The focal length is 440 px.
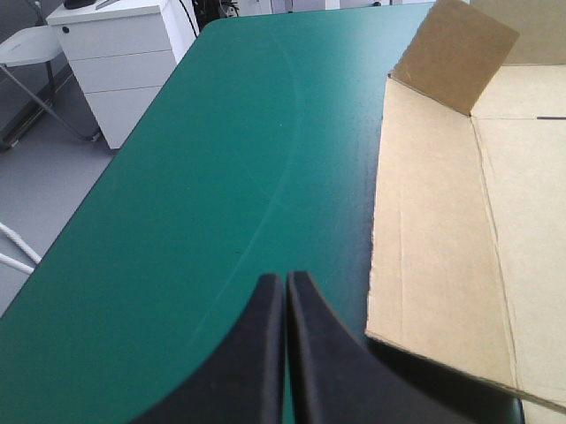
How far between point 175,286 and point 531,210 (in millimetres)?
286

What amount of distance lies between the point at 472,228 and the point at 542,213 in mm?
56

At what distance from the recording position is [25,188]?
201.1 cm

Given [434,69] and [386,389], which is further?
[434,69]

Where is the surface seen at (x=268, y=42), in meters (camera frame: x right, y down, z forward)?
(-0.016, -0.221, 0.655)

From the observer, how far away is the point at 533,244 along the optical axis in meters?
0.325

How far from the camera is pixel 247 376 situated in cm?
7.1

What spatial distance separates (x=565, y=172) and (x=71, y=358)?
0.414 meters

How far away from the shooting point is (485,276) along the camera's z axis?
0.310m

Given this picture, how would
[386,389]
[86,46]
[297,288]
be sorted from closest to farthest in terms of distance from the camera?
[386,389] < [297,288] < [86,46]

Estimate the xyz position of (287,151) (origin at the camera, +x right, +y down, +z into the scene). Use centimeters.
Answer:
(0.9, -4.0, 45.0)

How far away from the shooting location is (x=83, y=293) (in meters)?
0.351

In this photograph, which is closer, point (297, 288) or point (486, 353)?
point (297, 288)

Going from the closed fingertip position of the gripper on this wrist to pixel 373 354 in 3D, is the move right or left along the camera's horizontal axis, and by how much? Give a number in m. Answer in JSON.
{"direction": "right", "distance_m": 0.059}

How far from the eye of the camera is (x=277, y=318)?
0.092 m

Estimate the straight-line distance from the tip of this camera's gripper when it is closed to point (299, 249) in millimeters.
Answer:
233

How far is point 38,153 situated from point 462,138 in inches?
89.59

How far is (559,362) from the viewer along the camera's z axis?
262mm

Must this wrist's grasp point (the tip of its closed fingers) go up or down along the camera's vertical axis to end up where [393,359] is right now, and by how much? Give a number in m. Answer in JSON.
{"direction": "down", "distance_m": 0.075}

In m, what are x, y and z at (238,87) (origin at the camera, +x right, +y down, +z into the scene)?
(-0.053, -0.133, 0.566)

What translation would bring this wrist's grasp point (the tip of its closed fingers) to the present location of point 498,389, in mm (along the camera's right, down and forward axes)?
(125, 84, 136)

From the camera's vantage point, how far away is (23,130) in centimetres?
237.6

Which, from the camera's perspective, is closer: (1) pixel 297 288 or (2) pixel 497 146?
(1) pixel 297 288

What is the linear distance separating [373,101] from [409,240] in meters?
0.221

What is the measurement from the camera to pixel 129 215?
0.412 meters

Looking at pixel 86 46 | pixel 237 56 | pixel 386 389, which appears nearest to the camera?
pixel 386 389

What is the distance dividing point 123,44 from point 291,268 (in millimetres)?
1704
